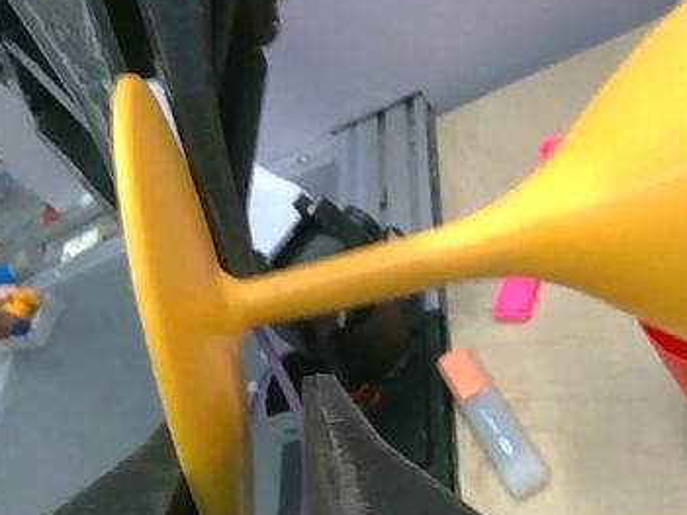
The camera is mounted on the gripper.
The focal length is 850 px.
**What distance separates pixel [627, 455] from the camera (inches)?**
Estimated at 19.3 inches.

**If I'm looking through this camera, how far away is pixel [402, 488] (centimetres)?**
About 9.2 centimetres.

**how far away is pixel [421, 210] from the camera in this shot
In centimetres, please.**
71.5 centimetres or so.

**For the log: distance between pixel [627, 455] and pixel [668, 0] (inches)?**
It's about 16.5 inches.

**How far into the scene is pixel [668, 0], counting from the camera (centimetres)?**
Roughly 73.5 centimetres.

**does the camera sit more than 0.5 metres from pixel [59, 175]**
yes

